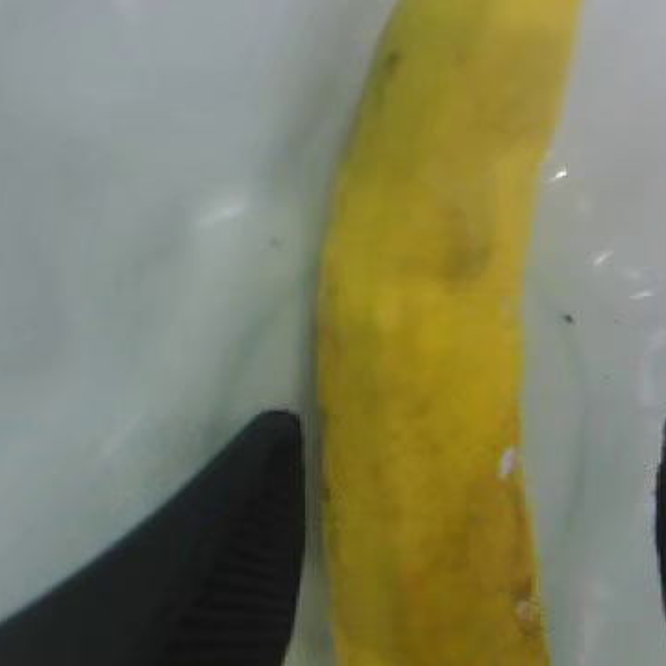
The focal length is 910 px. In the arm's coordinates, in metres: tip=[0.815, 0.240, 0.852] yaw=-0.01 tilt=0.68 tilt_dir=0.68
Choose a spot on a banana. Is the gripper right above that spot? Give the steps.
Banana: at (435, 598)
Spot straight below the gripper: (351, 430)
Error right in the image ~ 0.013 m
Error up in the image ~ -0.028 m
Image right, in the arm's axes = (cos(yaw), sin(yaw)) = (cos(-0.01), sin(-0.01)) = (1.000, -0.010)
Image up, in the arm's axes = (-sin(yaw), cos(yaw)) = (0.010, 1.000)
Move = error right * image right + error up * image up = 0.013 * (1.000, -0.010) + (-0.028) * (0.010, 1.000) = (0.013, -0.028) m
Target = tip + move = (0.815, 0.240) + (0.013, -0.028) = (0.828, 0.212) m
Length of the move = sqrt(0.013**2 + (-0.028)**2) = 0.031 m
Lined up (within 0.02 m)? 0.031 >= 0.02, so no
